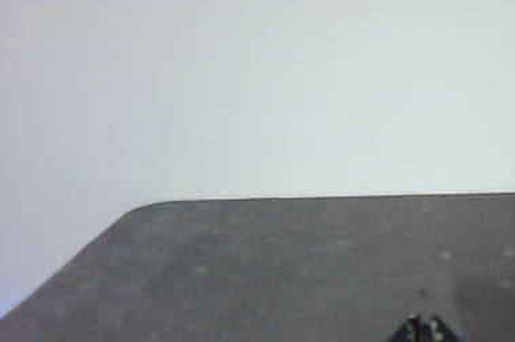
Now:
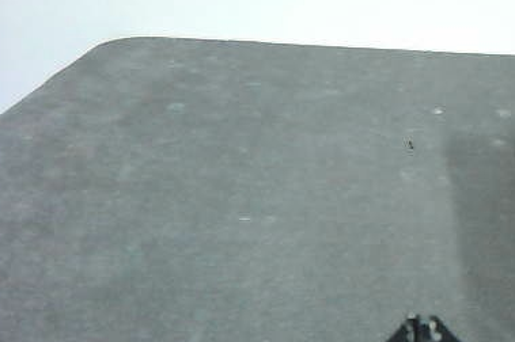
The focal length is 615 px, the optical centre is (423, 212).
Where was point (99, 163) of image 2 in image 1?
[128, 334]
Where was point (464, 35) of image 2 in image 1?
[467, 178]
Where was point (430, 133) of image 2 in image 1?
[439, 279]
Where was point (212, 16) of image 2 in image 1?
[233, 178]
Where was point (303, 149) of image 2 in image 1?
[320, 305]
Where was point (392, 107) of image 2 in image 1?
[402, 255]
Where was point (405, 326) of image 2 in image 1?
on the gripper
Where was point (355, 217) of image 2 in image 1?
out of view
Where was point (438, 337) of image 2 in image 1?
on the gripper
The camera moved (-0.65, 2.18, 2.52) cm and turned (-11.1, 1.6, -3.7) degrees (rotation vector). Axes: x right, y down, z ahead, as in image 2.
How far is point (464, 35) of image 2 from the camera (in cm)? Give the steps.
Same point in image 1: (467, 178)
Lens distortion: small
Without the rotation = (467, 178) rotated by (11.1, -1.6, 3.7) degrees = (457, 58)
Shift in y = 58 - 35 = 23 px
Pixels from centre = 58 - 212 = -154 px
Depth = (focal length × move down - pixels from centre × move ahead) / shift = (615 × 2.18 - (-154) × 2.52) / 23 = (1340.7 - (-388.08)) / 23 = 1728.78 / 23 = 75.2 cm
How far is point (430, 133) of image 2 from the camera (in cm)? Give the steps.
Same point in image 1: (439, 279)
Lens distortion: small
Without the rotation = (439, 279) rotated by (11.1, -1.6, 3.7) degrees = (421, 160)
Shift in y = 160 - 133 = 27 px
Pixels from centre = 160 - 212 = -52 px
Depth = (focal length × move down - pixels from centre × move ahead) / shift = (615 × 2.18 - (-52) × 2.52) / 27 = (1340.7 - (-131.04)) / 27 = 1471.74 / 27 = 54.5 cm
